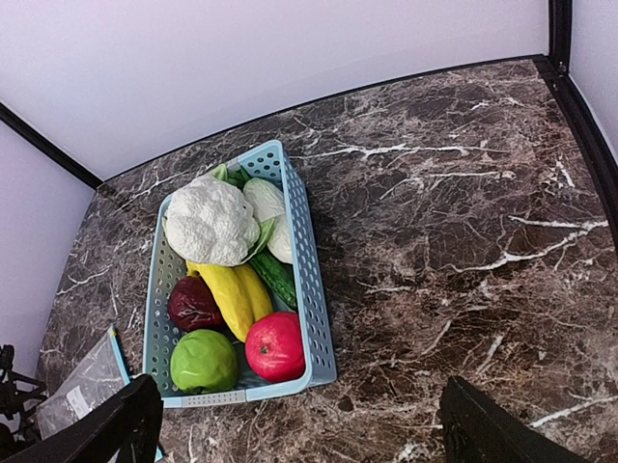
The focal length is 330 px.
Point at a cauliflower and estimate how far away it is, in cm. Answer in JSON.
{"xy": [210, 226], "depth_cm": 33.4}
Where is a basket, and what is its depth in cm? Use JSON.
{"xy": [266, 163], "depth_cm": 42.5}
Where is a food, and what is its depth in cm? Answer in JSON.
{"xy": [205, 364], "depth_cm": 30.7}
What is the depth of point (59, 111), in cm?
64.4
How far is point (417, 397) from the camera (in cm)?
26.7
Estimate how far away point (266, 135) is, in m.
0.56
